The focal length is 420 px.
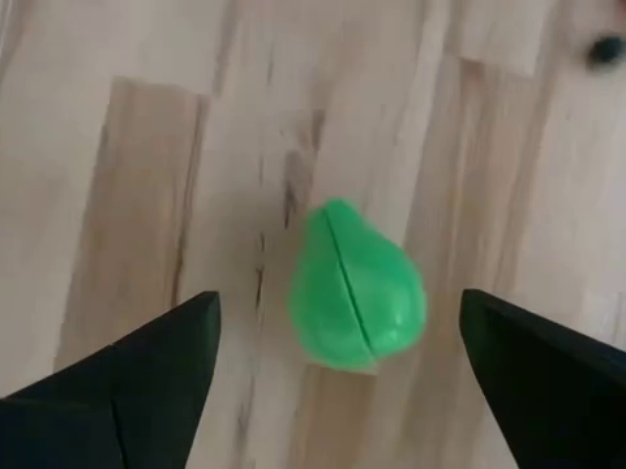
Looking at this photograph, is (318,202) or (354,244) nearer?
(354,244)

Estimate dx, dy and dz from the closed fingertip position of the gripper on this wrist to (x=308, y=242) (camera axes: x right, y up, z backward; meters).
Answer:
(-0.010, 0.016, -0.046)

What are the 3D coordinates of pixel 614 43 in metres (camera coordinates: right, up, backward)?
(0.135, 0.085, -0.191)

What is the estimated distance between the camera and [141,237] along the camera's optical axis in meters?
0.173

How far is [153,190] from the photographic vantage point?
0.173 meters

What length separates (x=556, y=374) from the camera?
0.072 metres

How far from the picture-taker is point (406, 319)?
0.136 m

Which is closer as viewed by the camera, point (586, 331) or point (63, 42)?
point (63, 42)

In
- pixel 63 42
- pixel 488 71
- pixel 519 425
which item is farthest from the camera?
pixel 488 71

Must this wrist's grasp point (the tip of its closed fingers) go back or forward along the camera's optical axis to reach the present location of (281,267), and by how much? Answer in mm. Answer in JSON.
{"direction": "forward", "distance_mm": 73}

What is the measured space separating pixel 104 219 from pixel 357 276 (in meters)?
0.108

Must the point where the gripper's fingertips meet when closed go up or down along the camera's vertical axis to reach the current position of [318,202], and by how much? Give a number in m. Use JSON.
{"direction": "up", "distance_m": 0.033}

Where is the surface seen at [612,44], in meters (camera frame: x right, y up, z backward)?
(0.134, 0.085, -0.191)

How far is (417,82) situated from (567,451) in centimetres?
15.5

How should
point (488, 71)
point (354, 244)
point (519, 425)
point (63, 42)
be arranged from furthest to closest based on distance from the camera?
point (488, 71) > point (63, 42) > point (354, 244) > point (519, 425)

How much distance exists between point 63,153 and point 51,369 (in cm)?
8.9

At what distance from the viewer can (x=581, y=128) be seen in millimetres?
195

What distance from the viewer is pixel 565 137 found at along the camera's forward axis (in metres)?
0.194

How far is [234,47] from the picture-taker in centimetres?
17.6

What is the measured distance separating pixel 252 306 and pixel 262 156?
2.51 inches

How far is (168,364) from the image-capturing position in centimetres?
7.5

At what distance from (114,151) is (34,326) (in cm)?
8.0

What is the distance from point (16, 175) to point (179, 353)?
14.0cm

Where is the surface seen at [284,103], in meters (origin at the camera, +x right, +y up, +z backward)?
(-0.012, 0.055, -0.179)

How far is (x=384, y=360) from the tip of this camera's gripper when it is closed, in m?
0.091

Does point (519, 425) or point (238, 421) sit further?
point (238, 421)

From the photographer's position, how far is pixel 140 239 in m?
0.173
